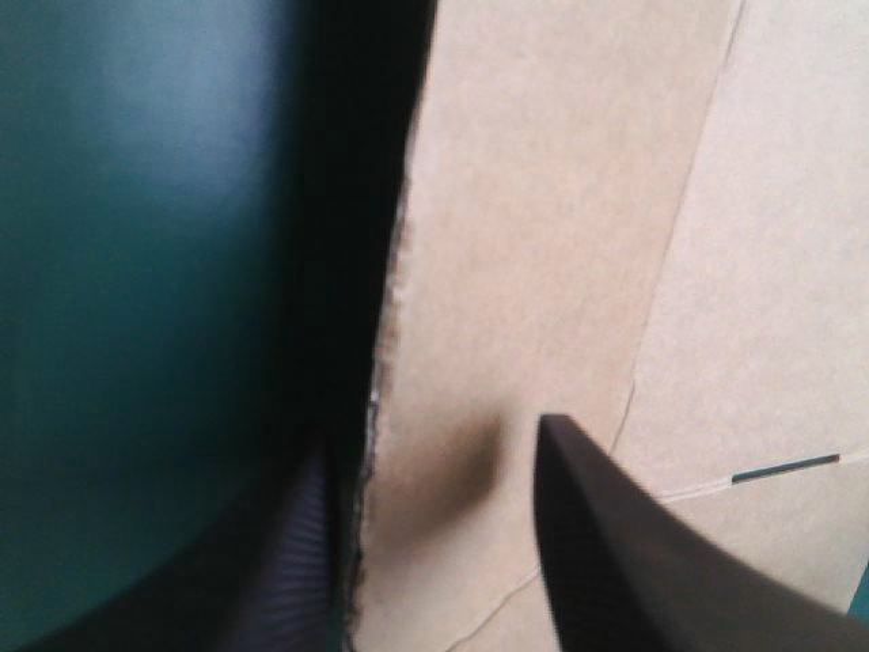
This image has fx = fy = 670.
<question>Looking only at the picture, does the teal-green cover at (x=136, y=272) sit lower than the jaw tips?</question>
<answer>No.</answer>
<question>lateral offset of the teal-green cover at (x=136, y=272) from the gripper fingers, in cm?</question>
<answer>Just about 5.0 centimeters to the left.</answer>
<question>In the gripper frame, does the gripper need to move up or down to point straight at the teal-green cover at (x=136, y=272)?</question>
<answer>Move up.</answer>
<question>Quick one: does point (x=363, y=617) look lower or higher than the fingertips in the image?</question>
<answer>Point (x=363, y=617) is lower in the image.</answer>
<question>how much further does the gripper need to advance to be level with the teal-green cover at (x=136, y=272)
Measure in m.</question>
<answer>Still 0.006 meters.</answer>
